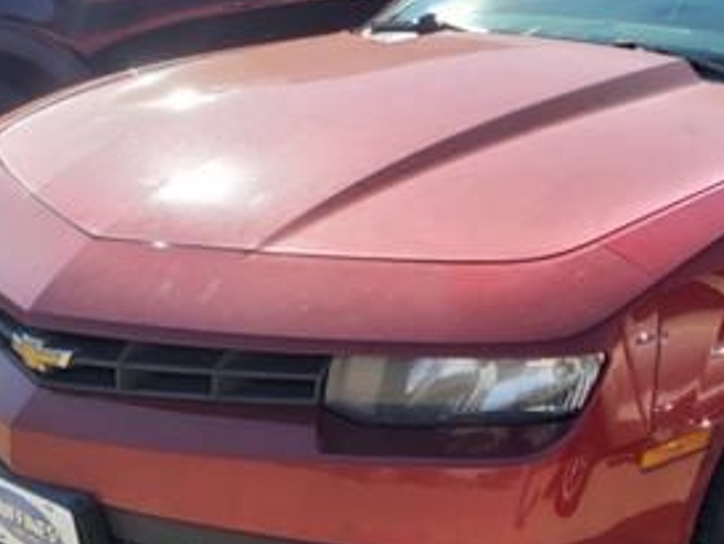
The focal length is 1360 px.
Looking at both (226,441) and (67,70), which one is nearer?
(226,441)

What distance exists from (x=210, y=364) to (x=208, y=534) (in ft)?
0.86

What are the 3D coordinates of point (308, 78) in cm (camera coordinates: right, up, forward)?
(-11, 42, 309)

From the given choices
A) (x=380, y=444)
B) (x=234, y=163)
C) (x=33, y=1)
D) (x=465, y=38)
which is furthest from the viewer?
(x=33, y=1)

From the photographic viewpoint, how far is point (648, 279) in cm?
200

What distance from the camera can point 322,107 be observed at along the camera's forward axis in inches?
111

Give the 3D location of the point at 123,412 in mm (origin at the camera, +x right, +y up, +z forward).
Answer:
(-364, -219, 2157)

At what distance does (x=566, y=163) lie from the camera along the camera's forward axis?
241cm

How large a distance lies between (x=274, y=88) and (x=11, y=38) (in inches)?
76.7

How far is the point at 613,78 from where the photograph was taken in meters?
2.85

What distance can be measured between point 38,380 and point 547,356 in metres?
0.86

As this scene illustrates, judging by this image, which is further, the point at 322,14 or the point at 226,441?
the point at 322,14

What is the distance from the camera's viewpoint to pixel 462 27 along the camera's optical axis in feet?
11.5

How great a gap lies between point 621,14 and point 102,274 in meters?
1.62

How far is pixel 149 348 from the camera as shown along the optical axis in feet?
7.09

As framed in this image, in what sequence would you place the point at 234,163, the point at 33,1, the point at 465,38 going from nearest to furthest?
the point at 234,163 < the point at 465,38 < the point at 33,1

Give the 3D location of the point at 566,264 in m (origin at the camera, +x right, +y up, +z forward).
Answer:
(0.31, 0.01, 2.03)

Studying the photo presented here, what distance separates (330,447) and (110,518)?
0.42m

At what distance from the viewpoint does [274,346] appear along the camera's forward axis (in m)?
2.03

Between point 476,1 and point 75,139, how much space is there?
1281mm

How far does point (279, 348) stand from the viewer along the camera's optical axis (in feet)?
6.67

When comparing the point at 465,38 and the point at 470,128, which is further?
the point at 465,38

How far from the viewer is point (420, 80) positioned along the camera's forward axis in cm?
296
